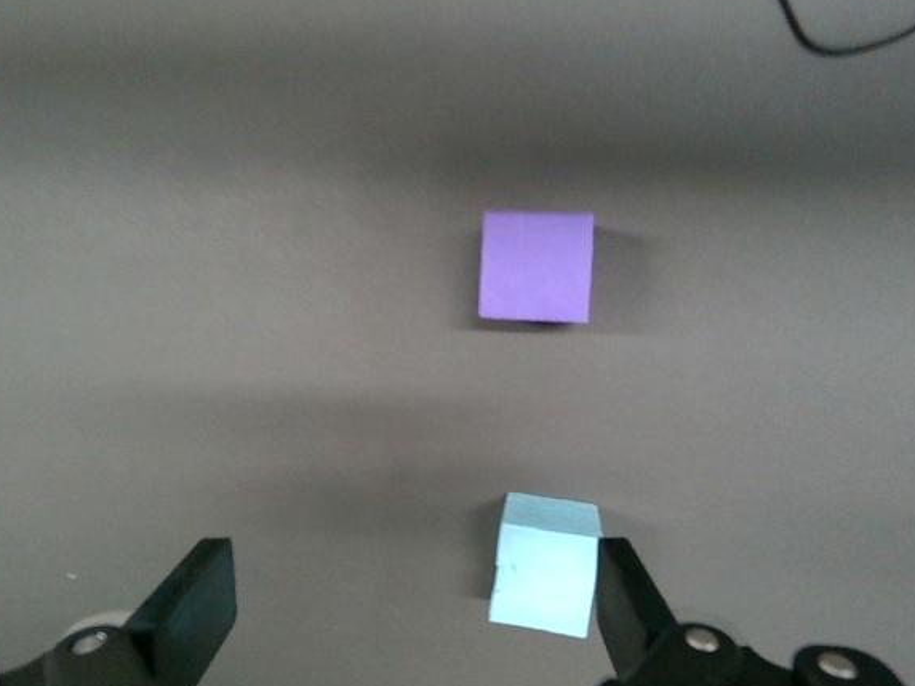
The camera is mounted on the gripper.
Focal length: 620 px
How far does the purple block at pixel (536, 267) sit from the blue block at pixel (547, 587)? About 185 millimetres
Measured side to side, is the purple block at pixel (536, 267) larger than 100 millimetres? No
Compute the depth of the purple block at pixel (536, 267) in camera coordinates. About 341 millimetres
